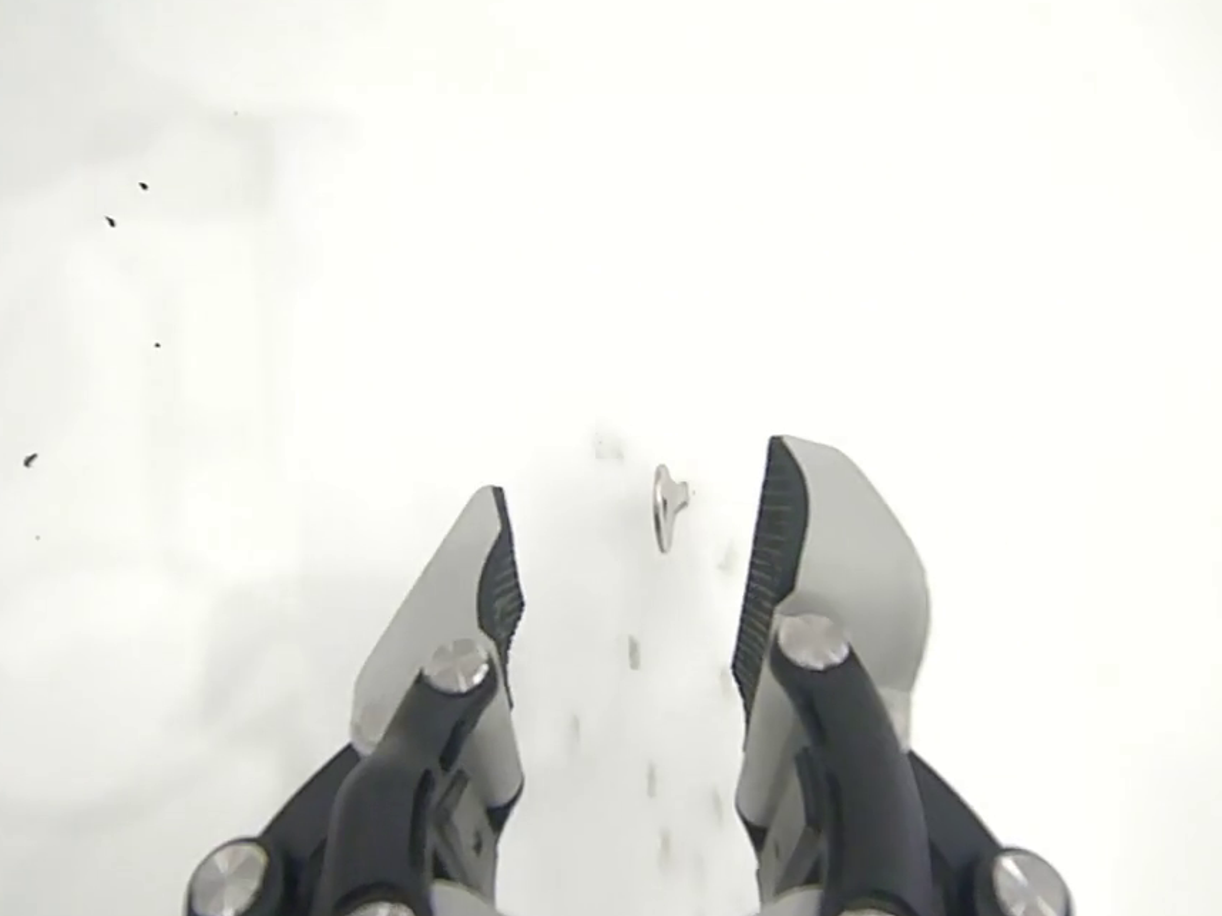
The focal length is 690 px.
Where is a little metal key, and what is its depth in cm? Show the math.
Pixel: (667, 500)
Opposite edges: (670, 470), (670, 550)
Apparent span = 550 - 470 = 80 px
Physical span ≈ 2.0 cm
Depth = focal length · physical span / apparent span = 690 · 2.0 / 80 = 17.2 cm
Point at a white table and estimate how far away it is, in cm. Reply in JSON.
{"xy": [967, 200], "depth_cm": 19.5}
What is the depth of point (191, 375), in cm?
16.1
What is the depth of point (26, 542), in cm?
15.2
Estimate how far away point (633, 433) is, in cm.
17.3
